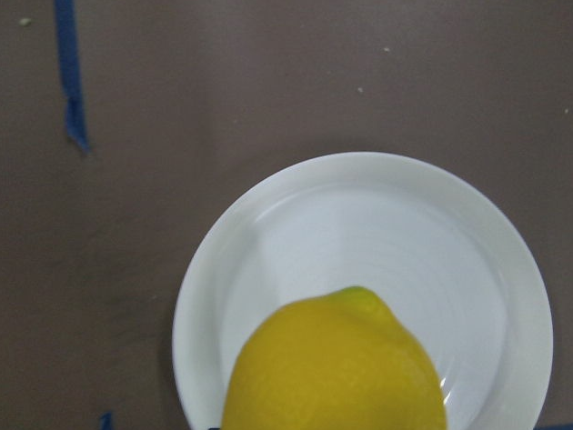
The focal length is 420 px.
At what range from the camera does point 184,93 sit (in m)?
0.212

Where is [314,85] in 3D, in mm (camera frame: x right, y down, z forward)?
(14, -67, 219)

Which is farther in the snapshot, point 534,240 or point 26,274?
point 534,240

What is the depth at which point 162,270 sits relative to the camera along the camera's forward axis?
0.691 ft

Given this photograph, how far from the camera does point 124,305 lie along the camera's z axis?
208mm

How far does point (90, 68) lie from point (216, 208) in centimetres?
9.4

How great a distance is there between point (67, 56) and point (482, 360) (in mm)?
263

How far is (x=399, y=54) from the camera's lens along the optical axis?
224mm

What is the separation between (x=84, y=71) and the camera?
0.691 feet

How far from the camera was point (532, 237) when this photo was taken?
225mm

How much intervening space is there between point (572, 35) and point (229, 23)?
18.9 cm

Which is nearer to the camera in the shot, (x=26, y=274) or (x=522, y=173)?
(x=26, y=274)

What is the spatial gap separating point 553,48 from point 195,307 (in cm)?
23.7

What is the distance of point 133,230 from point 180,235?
0.075ft

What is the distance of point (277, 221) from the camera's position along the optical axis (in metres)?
0.218

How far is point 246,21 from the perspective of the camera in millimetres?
217

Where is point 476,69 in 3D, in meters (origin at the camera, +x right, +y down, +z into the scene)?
(0.102, -0.078, 0.227)

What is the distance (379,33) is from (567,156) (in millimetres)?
122

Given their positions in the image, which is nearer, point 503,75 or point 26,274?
point 26,274

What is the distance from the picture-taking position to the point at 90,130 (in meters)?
0.208

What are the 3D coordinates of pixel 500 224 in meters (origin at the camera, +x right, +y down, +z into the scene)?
(0.113, 0.005, 0.223)
